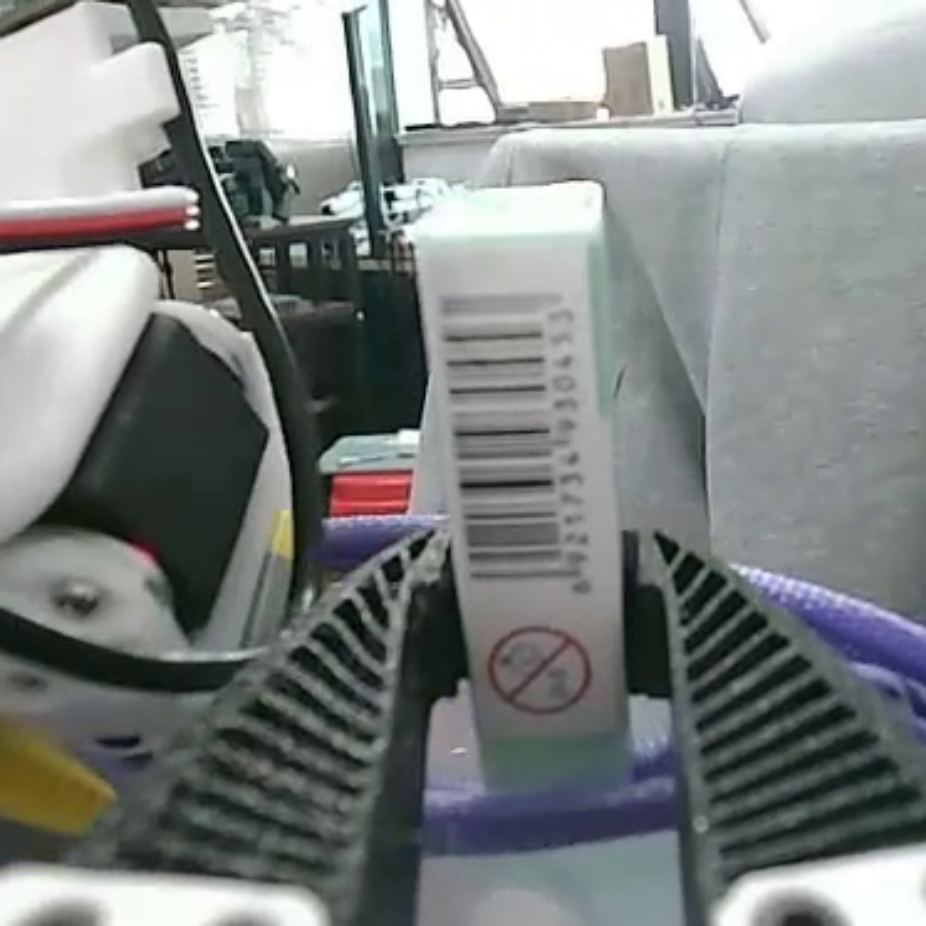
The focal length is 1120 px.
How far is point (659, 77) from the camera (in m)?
2.290
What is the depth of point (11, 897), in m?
0.073
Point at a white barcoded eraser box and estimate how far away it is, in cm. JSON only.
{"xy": [560, 679], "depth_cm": 12.5}
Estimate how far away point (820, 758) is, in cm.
9.1
